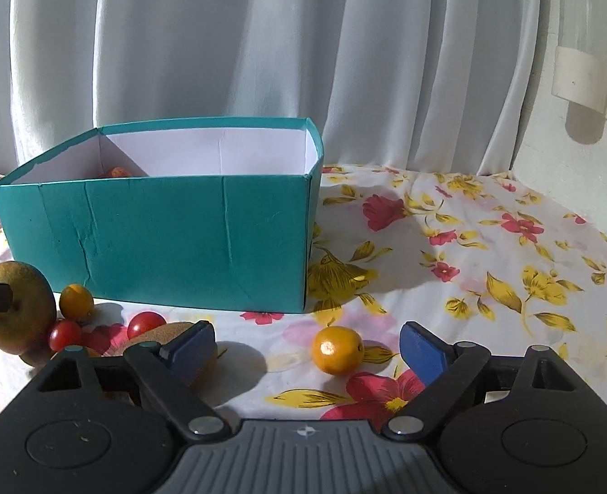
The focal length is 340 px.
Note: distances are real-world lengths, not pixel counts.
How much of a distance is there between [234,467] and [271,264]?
0.190m

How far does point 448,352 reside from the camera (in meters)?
0.093

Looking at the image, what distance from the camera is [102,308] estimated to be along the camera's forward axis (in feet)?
0.809

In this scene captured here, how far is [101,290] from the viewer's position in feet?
0.823

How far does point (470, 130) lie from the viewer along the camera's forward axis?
53.3cm

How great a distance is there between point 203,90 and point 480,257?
0.423 metres

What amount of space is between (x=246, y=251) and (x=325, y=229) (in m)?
0.156

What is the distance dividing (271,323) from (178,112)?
0.356 m

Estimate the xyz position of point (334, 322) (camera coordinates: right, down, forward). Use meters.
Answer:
(0.023, 0.057, 0.252)

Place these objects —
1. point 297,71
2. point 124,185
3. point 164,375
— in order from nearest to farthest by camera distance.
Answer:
1. point 164,375
2. point 124,185
3. point 297,71

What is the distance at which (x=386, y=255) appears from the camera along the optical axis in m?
0.331

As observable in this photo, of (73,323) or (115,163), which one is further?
(115,163)

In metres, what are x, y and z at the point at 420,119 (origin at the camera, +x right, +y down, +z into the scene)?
(0.191, -0.208, 0.502)

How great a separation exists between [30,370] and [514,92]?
0.752 m

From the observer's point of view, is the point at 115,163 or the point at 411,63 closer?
the point at 115,163

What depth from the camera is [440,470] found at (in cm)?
4.4

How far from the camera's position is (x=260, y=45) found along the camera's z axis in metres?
0.410

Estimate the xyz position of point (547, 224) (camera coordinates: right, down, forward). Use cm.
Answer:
(37.3, -3.4, 41.9)

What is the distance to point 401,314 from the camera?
261 millimetres

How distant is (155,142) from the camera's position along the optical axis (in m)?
0.387

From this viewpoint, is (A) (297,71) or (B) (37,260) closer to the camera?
(B) (37,260)

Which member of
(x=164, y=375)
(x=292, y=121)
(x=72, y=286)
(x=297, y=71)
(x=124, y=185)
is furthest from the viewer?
(x=297, y=71)

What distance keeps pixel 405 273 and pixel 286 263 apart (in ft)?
0.425
